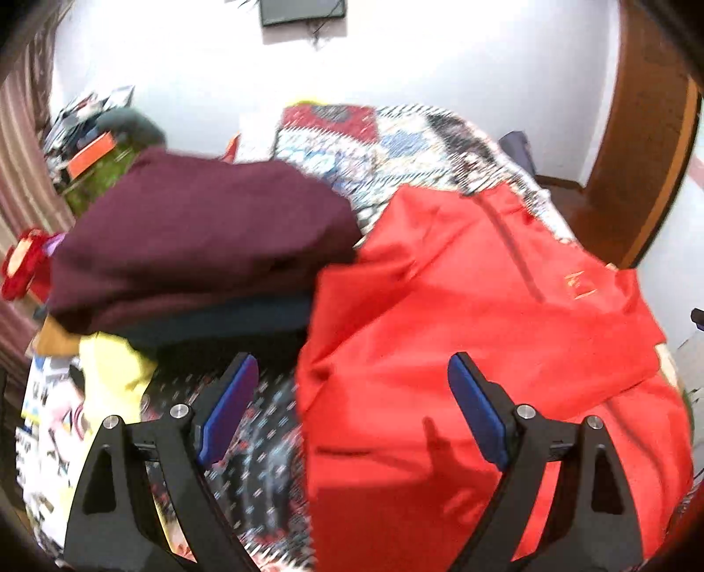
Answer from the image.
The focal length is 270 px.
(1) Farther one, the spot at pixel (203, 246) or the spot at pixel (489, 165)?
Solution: The spot at pixel (489, 165)
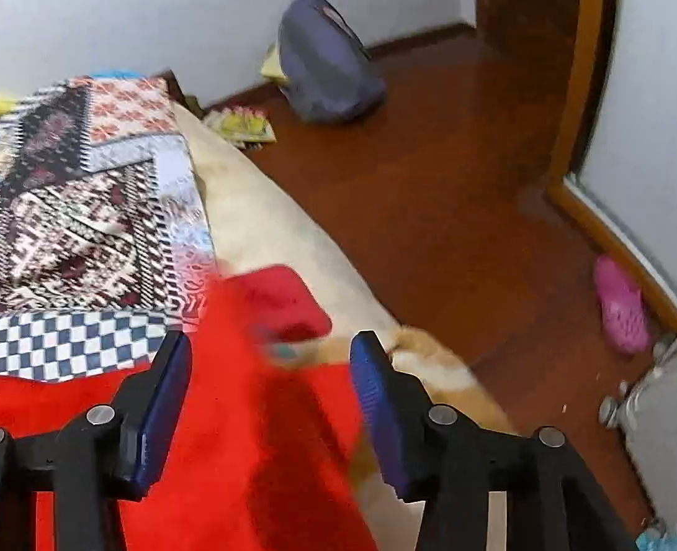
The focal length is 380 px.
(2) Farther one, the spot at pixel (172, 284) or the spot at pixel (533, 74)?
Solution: The spot at pixel (533, 74)
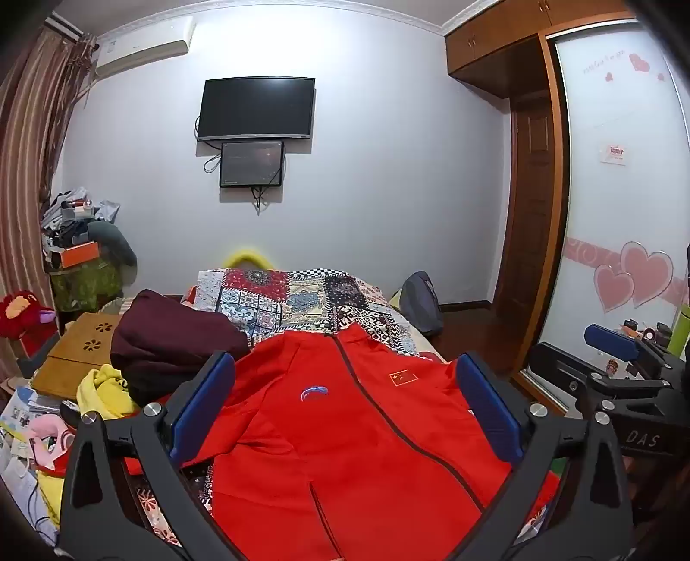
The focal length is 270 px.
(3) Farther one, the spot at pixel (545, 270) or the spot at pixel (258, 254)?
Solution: The spot at pixel (258, 254)
